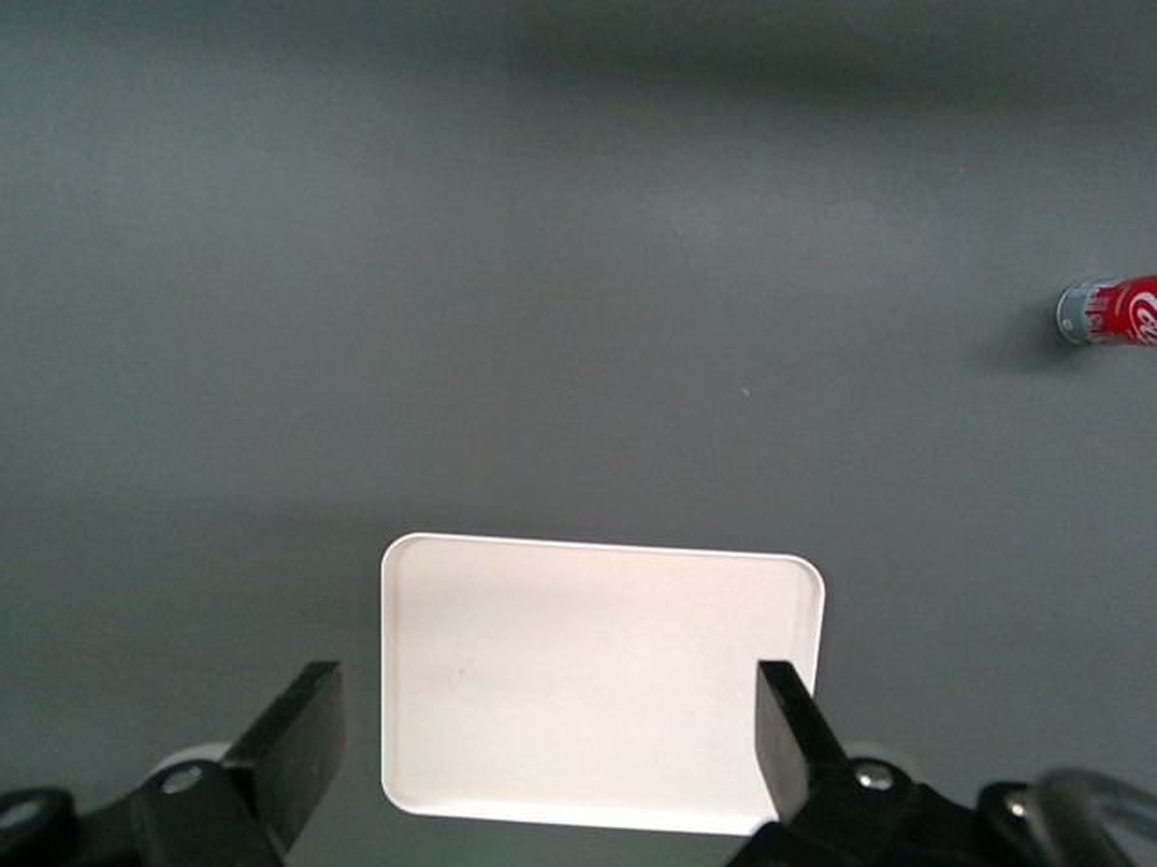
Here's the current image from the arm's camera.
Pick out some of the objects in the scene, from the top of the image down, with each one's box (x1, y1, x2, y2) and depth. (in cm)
red soda can: [1056, 275, 1157, 347], 49.8 cm
white rectangular tray: [381, 535, 824, 834], 61.3 cm

